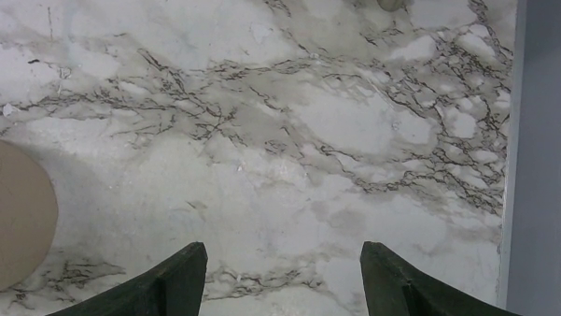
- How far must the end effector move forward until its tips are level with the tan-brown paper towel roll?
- Moving straight along its axis, the tool tip reaches the level of the tan-brown paper towel roll after 7.9 cm.
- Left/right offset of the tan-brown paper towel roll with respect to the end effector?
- To line the gripper up with the tan-brown paper towel roll, it needs to move 17.3 cm to the left.
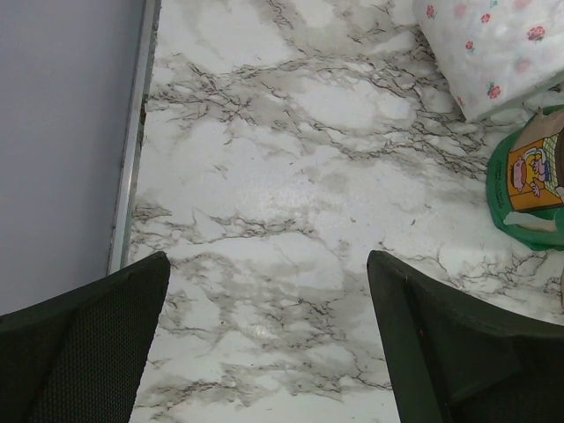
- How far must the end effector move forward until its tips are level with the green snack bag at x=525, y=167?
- Moving straight along its axis, the tool tip reaches the level of the green snack bag after 10.5 cm.
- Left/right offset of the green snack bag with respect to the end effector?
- To line the gripper up with the green snack bag, it needs to move 18.5 cm to the right.
